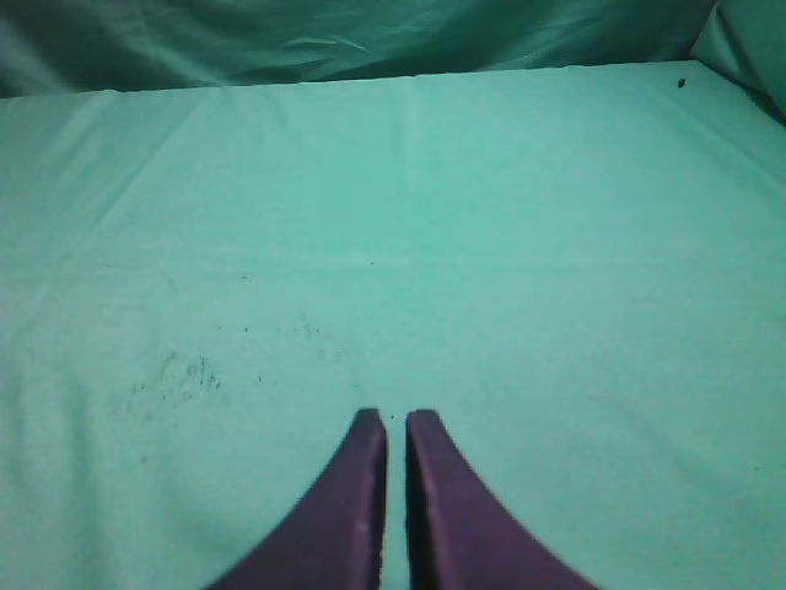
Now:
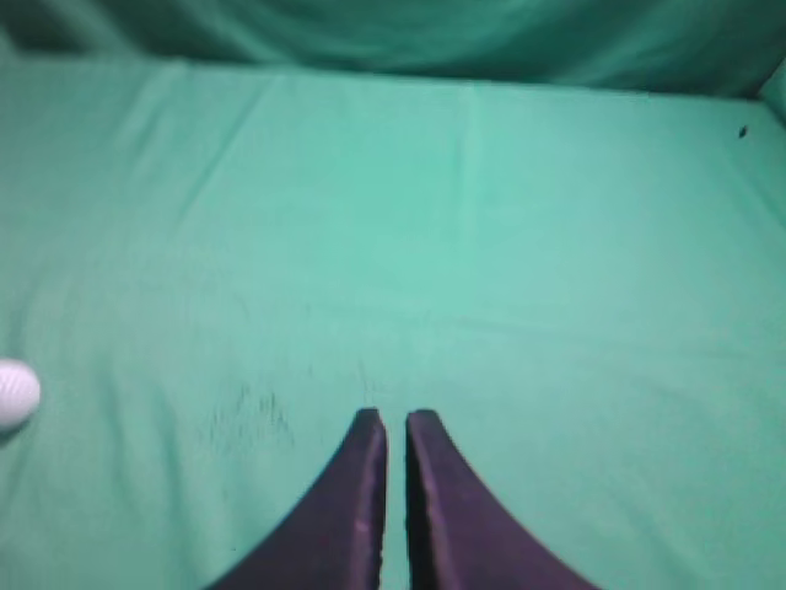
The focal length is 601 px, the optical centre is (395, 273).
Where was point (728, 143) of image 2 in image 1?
[669, 93]
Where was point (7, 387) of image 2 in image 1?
out of view
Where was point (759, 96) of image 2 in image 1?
[691, 55]
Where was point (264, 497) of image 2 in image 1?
[191, 458]
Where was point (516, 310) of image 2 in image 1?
[471, 250]
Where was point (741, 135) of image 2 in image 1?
[680, 86]
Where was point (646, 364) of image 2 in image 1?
[617, 280]
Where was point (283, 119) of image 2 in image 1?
[216, 124]
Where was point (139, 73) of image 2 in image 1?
[67, 104]
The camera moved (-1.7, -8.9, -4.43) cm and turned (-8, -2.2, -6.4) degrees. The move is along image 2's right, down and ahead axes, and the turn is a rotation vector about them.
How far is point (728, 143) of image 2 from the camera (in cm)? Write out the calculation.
Match in image 1: (669, 93)
Lens distortion: small
With the camera's turn undone = (669, 93) rotated by (8, 2.2, 6.4) degrees = (737, 29)
Shift in y = 29 - 143 = -114 px
Pixels from centre = 29 - 273 = -244 px
Depth = (focal length * move down - pixels from centre * move ahead) / shift = (601 * (-8.9) - (-244) * (-4.43)) / (-114) = (-5348.9 - 1080.92) / (-114) = -6429.82 / (-114) = 56.4 cm
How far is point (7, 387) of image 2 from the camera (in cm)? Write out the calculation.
Match in image 1: out of view, so can't triangulate
Estimated depth ~ 35.3 cm
